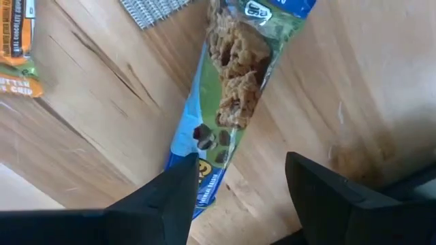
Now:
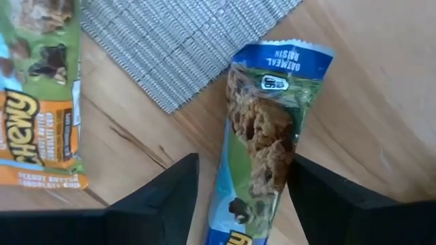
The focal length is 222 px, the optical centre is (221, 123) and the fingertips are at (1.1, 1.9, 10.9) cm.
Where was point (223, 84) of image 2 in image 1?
[205, 6]
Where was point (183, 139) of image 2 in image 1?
[154, 61]
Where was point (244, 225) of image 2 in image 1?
[206, 151]
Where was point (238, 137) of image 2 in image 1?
[212, 62]
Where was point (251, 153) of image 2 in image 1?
[223, 80]
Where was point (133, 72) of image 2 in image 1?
out of view
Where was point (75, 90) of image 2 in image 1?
out of view
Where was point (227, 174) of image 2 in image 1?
[196, 100]
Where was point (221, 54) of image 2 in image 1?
out of view
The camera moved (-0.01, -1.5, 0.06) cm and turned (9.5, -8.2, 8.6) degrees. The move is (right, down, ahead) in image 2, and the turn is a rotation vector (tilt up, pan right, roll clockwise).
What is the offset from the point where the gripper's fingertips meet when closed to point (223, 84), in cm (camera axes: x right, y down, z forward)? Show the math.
Match in image 1: (205, 6)
Lens distortion: small
Without the rotation = (205, 6) rotated by (-9.5, 8.2, -8.6) degrees = (223, 51)
Shift in y = 51 - 84 = -33 px
Pixels from centre = 51 - 123 = -72 px
Depth = (focal length · move down - pixels from centre · move ahead) / shift = (222 · (-1.5) - (-72) · 0.06) / (-33) = (-333 - (-4.32)) / (-33) = -328.68 / (-33) = 10.0 cm
Right of the camera = (x - centre x) · depth / focal length = (223 - 221) · 10.0 / 222 = 0.1 cm
Down from the camera = (y - centre y) · depth / focal length = (84 - 123) · 10.0 / 222 = -1.8 cm
Offset = (right, down, depth) - fingertips = (0.1, -1.8, 10.0) - (1.1, 1.9, 10.9) = (-1.0, -3.7, -0.9) cm
Between the fingers? no
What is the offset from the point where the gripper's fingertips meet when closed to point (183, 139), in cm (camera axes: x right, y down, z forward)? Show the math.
Match in image 1: (154, 61)
Lens distortion: small
Without the rotation = (154, 61) rotated by (-9.5, 8.2, -8.6) degrees = (184, 108)
Shift in y = 108 - 139 = -31 px
Pixels from centre = 108 - 123 = -15 px
Depth = (focal length · move down - pixels from centre · move ahead) / shift = (222 · (-1.5) - (-15) · 0.06) / (-31) = (-333 - (-0.9)) / (-31) = -332.1 / (-31) = 10.7 cm
Right of the camera = (x - centre x) · depth / focal length = (183 - 221) · 10.7 / 222 = -1.8 cm
Down from the camera = (y - centre y) · depth / focal length = (139 - 123) · 10.7 / 222 = 0.8 cm
Offset = (right, down, depth) - fingertips = (-1.8, 0.8, 10.7) - (1.1, 1.9, 10.9) = (-2.9, -1.1, -0.2) cm
Between the fingers? maybe
